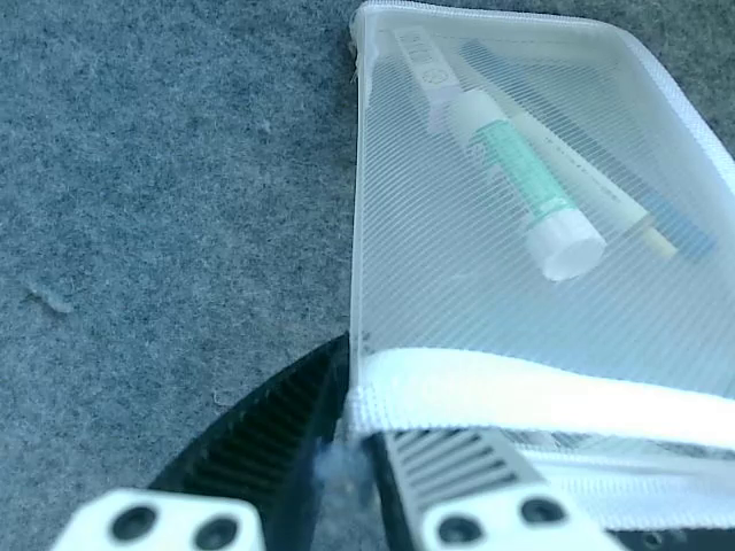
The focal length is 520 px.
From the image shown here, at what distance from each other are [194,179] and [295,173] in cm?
4.8

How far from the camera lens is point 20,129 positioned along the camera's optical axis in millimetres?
248

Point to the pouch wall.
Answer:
(459, 286)

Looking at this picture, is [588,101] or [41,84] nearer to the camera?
[588,101]

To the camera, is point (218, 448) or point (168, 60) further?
point (168, 60)

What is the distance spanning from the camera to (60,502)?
25.1 cm

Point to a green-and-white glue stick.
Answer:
[523, 189]

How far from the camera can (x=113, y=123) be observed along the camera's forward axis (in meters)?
0.247

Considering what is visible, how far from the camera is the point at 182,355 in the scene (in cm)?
24.7

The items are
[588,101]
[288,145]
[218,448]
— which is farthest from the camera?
[288,145]

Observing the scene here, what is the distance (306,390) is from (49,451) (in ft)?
0.668

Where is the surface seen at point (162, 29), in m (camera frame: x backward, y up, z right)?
(-0.245, 0.116, -0.097)

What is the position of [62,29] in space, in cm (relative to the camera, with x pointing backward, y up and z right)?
(-24.6, 11.7, -14.5)

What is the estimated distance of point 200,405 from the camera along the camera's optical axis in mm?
248

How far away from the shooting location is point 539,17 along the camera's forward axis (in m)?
0.230

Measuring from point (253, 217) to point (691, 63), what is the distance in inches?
8.45

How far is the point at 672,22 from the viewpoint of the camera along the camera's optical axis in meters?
0.237

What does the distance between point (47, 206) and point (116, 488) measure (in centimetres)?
13.9

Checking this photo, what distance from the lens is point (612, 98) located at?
0.741 feet
